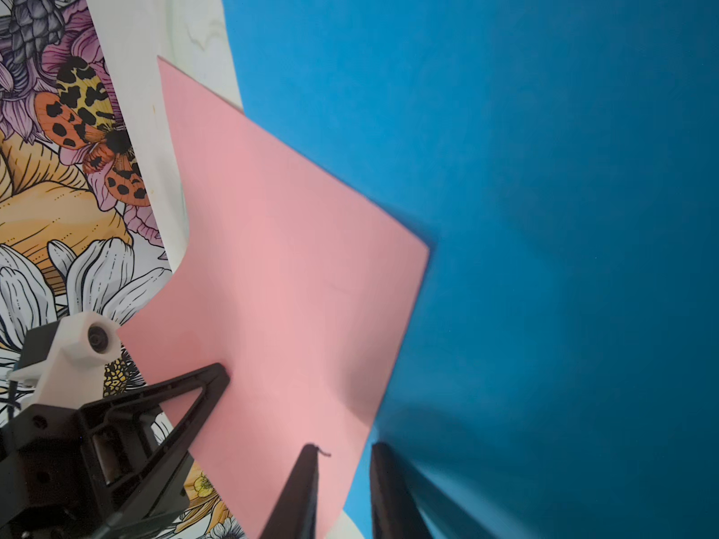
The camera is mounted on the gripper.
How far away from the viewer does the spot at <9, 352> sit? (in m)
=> Around 0.334 meters.
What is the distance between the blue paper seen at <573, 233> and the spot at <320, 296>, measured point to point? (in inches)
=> I get 2.6 inches.
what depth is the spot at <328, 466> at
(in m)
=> 0.136 meters or so.
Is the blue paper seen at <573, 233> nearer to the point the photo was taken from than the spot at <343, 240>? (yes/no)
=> yes
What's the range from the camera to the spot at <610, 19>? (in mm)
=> It's about 37 millimeters away.
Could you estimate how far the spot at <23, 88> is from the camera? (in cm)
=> 30.0 centimeters or so.
